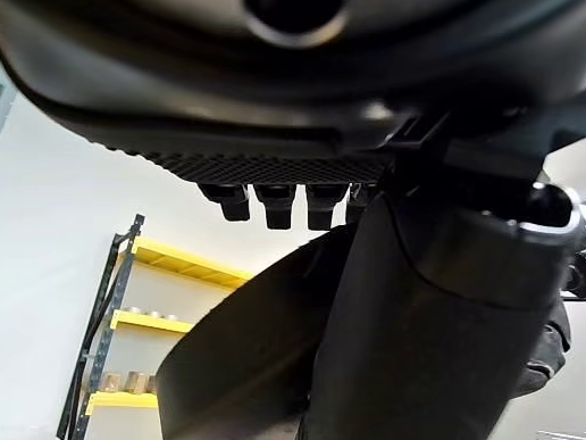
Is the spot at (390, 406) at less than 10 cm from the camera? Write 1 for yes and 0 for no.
1
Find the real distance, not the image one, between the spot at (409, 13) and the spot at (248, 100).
2.4 cm
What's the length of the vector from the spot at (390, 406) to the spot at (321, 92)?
6.2 cm
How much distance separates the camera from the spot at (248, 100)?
5.3 cm
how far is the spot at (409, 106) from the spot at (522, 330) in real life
4.5 cm
